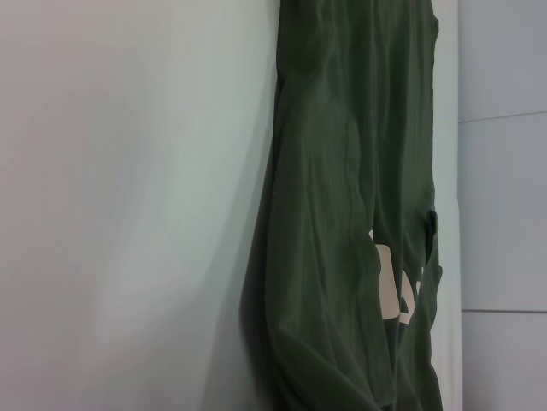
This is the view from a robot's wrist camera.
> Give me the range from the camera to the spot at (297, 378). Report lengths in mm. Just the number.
216
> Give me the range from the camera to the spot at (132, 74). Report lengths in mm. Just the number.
156
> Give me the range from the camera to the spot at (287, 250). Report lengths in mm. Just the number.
224
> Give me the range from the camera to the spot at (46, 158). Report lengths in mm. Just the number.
126
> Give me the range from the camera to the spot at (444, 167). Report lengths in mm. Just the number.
800
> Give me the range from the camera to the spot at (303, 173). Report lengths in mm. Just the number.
240
